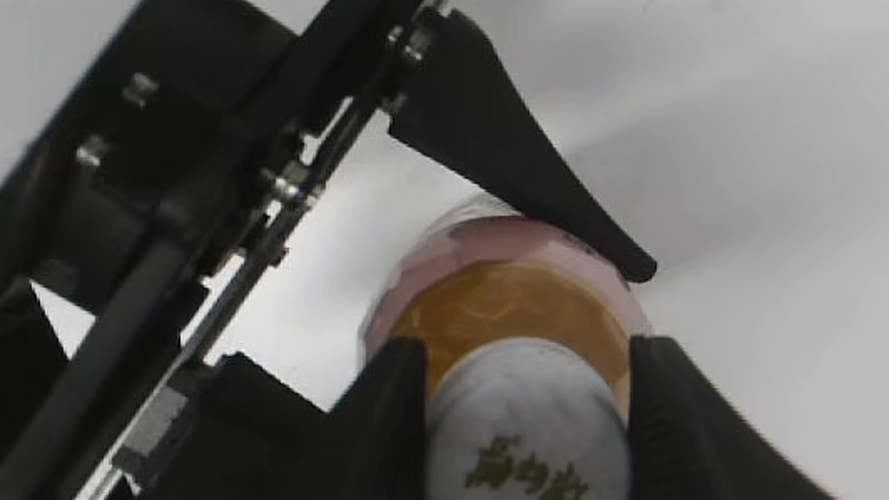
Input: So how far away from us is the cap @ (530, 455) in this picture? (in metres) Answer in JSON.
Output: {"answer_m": 0.110}
